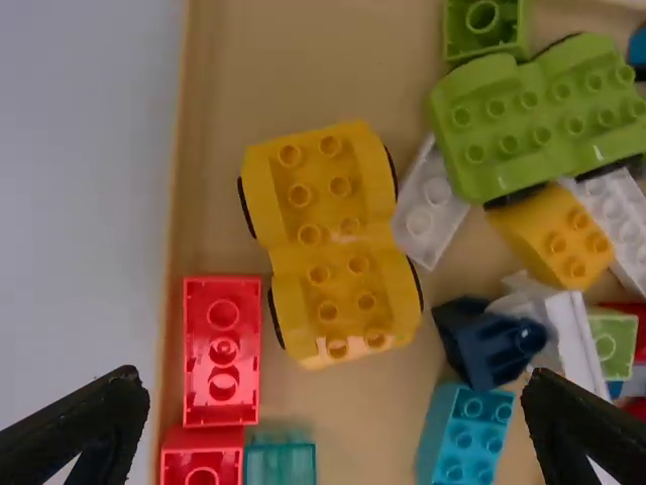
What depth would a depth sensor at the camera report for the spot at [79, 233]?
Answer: Approximately 16.8 centimeters.
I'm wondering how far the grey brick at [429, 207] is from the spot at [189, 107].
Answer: Approximately 11.4 centimeters.
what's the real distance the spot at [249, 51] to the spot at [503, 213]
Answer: Approximately 14.0 centimeters.
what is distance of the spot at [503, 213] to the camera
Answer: Approximately 19.1 centimeters.
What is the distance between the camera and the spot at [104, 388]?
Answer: Approximately 7.9 centimeters.
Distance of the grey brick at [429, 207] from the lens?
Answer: Approximately 17.8 centimeters.
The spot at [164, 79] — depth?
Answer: Approximately 16.8 centimeters.
